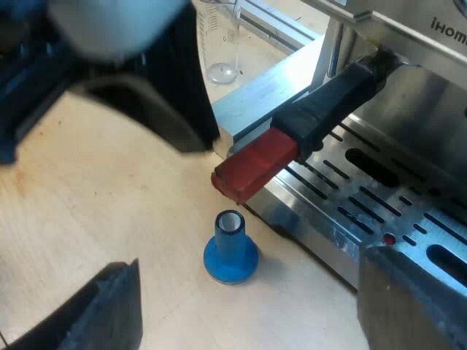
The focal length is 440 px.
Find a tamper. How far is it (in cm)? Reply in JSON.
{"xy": [230, 254], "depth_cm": 38.1}
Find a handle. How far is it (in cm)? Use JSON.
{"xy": [329, 102], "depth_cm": 26.1}
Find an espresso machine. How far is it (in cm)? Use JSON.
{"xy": [419, 124], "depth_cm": 40.1}
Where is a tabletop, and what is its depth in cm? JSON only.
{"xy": [109, 212], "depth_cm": 45.0}
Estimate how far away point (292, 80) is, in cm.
49.3
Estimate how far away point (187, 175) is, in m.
0.48
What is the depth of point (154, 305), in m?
0.39
